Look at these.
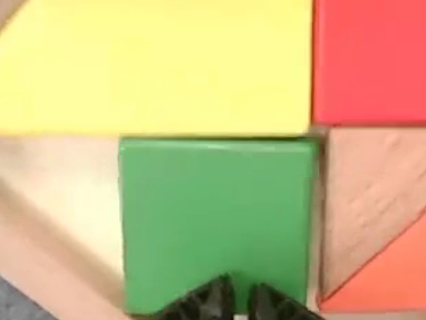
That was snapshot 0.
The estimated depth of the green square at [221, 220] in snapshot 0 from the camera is 11.9cm.
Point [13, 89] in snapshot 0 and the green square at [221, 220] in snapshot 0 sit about 4.3cm from each other.
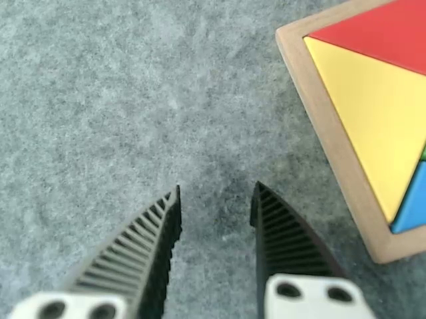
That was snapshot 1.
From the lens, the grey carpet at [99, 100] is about 13.7cm away.
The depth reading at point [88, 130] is 13.6cm.
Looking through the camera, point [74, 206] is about 13.3cm away.
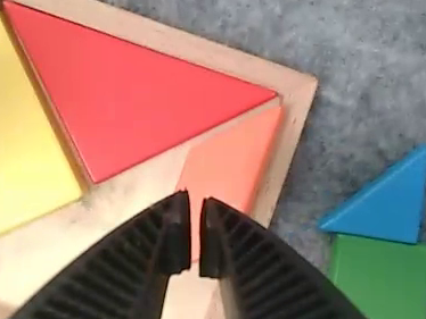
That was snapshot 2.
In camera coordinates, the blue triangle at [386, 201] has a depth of 17.8cm.
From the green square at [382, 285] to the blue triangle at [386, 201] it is 3.0cm.
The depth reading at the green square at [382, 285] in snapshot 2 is 18.3cm.
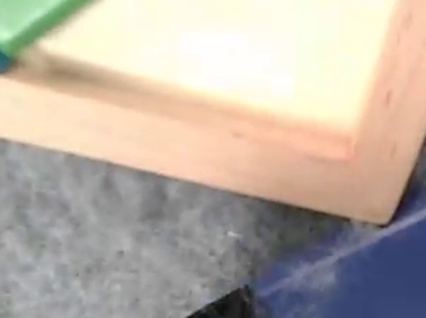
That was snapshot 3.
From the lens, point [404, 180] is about 9.5cm away.
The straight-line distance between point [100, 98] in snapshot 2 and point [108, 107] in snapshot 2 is 0.4cm.
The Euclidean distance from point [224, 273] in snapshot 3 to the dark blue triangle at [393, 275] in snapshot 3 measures 3.1cm.
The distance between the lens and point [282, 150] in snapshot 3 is 9.7cm.
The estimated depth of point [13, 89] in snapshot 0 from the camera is 11.5cm.
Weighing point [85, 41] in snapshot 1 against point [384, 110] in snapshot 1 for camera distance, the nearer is point [384, 110] in snapshot 1.
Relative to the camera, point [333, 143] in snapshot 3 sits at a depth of 9.8cm.
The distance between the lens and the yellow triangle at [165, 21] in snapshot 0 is 11.0cm.
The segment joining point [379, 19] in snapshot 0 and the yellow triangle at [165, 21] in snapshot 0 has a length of 3.7cm.
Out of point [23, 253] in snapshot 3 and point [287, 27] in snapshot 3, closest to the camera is point [287, 27] in snapshot 3.
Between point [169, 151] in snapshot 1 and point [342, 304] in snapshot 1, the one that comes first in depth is point [342, 304] in snapshot 1.
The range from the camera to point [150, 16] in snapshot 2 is 18.0cm.
